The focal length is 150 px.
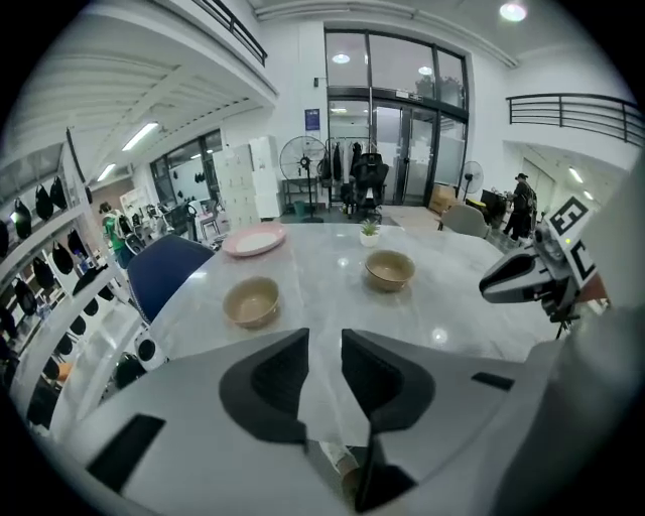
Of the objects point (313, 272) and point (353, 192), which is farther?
point (353, 192)

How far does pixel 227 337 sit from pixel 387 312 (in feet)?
1.06

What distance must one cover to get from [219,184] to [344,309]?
369.2 cm

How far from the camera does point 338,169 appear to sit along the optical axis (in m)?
2.83

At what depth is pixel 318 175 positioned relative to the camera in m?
2.94

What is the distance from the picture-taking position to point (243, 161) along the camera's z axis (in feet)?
8.09

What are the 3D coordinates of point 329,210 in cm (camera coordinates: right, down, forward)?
(8.8, -101.2, 321.8)

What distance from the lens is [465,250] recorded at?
453 millimetres

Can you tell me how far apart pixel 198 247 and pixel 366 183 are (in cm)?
220.1

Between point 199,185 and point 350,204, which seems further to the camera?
point 199,185

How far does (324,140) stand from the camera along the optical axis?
8.547ft

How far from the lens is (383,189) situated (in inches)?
89.40

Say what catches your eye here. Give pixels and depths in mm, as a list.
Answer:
- pink plate [254,241]: 541 mm

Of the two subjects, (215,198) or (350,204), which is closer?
(350,204)

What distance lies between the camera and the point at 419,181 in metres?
3.13

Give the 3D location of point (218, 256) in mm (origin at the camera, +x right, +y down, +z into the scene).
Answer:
(-391, 0, 488)

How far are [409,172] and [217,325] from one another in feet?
13.59

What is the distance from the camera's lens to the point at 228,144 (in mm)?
2436
